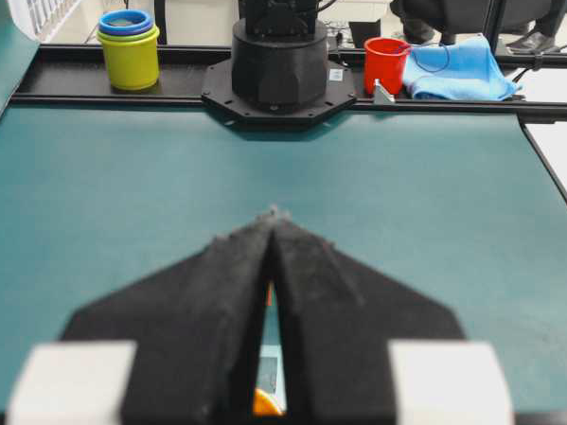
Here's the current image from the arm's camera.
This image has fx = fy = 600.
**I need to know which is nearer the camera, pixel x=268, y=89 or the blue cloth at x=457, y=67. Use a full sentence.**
Of the two, pixel x=268, y=89 and the blue cloth at x=457, y=67, the one nearest the camera is pixel x=268, y=89.

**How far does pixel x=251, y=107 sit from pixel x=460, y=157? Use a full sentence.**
From pixel x=460, y=157 to pixel x=251, y=107 it is 26.9 cm.

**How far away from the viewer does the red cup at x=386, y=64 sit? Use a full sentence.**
The z-distance from the camera to the red cup at x=386, y=64 is 83.0 cm.

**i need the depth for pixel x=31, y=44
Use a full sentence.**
The distance from the camera to pixel x=31, y=44 is 87.9 cm.

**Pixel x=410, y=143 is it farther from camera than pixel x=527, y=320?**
yes

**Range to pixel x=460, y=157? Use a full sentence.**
The range from the camera to pixel x=460, y=157 is 75.0 cm.

